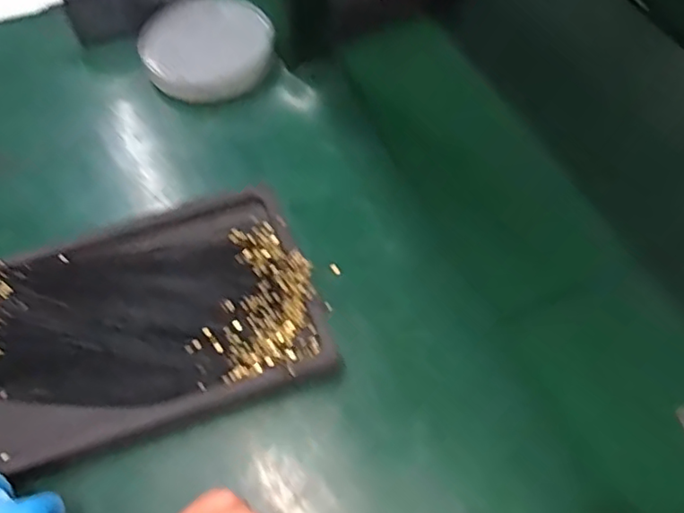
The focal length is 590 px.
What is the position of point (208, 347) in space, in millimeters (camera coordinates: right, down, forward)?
(-85, 58, 371)

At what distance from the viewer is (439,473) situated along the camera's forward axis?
34.8 centimetres

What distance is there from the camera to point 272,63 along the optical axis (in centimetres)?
52.3

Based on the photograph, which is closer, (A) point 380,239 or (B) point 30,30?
(A) point 380,239

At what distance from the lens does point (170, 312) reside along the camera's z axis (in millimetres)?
386

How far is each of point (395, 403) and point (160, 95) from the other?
0.329 m

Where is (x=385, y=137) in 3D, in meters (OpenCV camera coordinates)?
(0.035, -0.095, 0.502)

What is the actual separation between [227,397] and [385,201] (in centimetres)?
19.8

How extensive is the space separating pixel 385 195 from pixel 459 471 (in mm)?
217

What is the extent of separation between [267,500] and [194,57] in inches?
14.45

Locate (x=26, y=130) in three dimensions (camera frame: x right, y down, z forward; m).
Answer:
(-0.258, -0.102, 0.490)

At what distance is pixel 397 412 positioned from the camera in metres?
0.369

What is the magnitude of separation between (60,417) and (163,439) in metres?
0.066

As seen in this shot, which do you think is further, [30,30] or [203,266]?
[30,30]

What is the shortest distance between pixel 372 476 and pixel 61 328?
0.220 m

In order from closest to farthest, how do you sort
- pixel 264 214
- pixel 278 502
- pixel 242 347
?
pixel 278 502 < pixel 242 347 < pixel 264 214

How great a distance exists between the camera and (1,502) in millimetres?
258

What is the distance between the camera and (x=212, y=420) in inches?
13.64

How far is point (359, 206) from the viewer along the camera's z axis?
459mm

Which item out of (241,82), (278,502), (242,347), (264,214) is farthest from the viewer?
(241,82)

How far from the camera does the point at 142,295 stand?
0.394 metres

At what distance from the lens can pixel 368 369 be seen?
381 mm
